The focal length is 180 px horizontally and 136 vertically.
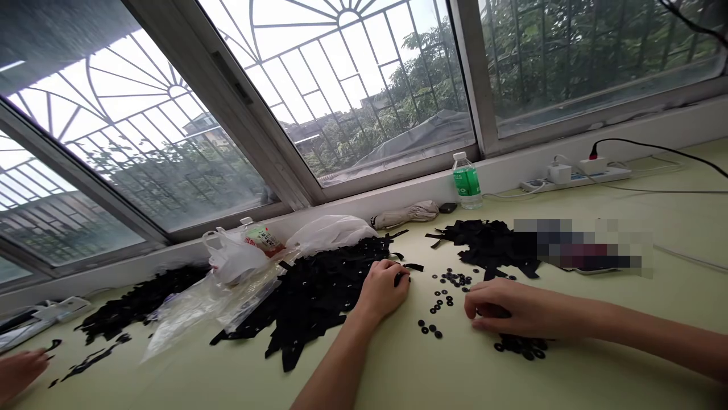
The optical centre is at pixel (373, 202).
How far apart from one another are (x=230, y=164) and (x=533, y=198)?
918.3 centimetres

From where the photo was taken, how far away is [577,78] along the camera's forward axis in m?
0.992

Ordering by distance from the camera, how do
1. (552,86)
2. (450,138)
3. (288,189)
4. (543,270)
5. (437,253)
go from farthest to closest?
(552,86) > (450,138) > (288,189) > (437,253) > (543,270)

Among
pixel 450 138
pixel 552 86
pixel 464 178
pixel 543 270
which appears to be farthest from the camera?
pixel 552 86

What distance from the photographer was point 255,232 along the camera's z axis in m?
0.603

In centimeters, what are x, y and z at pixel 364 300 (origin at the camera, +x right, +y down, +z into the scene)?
(-1.5, 20.5, 28.8)

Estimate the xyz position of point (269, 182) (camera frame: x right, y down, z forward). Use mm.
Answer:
(-400, -103, 693)

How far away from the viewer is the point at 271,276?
49.9 cm

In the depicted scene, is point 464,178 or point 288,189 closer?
point 464,178

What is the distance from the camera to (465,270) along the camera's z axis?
13.71 inches

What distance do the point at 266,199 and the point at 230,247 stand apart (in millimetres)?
365

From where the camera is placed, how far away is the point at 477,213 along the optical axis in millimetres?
539

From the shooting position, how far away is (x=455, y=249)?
0.414 m

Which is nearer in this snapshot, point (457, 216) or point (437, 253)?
point (437, 253)

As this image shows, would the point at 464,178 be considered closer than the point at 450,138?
Yes

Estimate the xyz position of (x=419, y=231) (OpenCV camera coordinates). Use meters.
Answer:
(0.135, 0.110, 0.541)

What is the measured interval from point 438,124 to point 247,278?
100.8cm

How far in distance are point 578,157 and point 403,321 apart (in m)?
0.714

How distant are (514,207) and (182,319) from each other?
94.6cm

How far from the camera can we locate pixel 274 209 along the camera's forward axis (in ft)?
2.595

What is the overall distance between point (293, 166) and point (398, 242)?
1.727 feet

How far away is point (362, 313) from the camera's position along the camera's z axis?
271 mm

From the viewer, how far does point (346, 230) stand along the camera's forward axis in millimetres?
594
